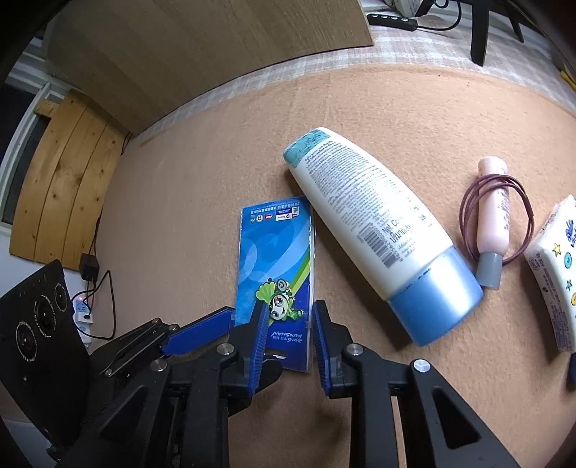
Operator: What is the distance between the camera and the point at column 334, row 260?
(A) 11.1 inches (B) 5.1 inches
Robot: (B) 5.1 inches
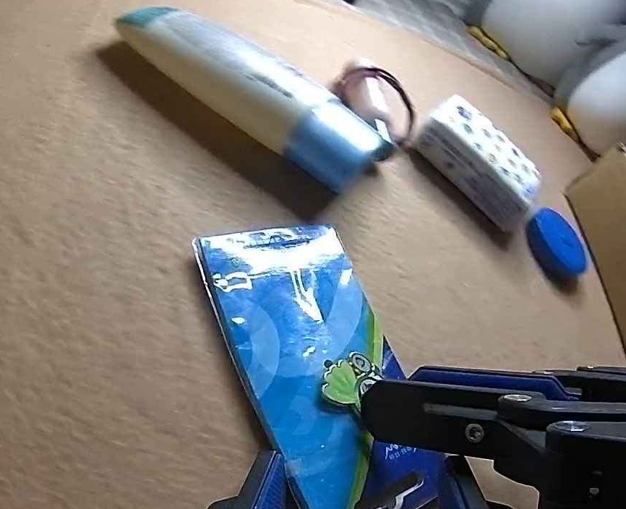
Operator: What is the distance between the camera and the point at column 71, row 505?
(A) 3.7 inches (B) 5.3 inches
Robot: (A) 3.7 inches
